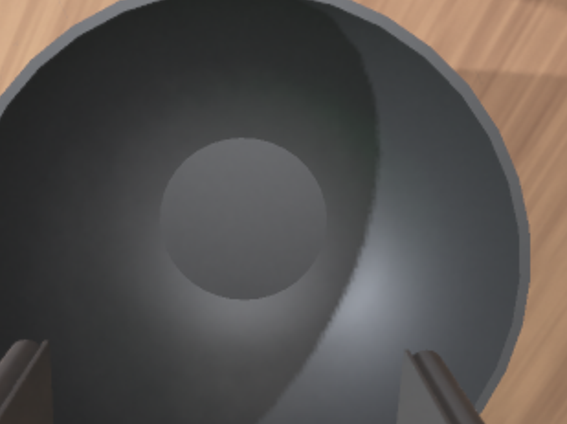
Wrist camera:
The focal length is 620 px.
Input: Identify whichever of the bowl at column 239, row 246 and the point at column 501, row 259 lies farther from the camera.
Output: It's the bowl at column 239, row 246.
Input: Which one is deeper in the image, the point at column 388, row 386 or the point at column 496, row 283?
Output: The point at column 388, row 386 is further.
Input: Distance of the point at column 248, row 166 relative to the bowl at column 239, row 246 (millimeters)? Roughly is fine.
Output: 33 mm or so.
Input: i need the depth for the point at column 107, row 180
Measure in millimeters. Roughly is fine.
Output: Approximately 232 mm.
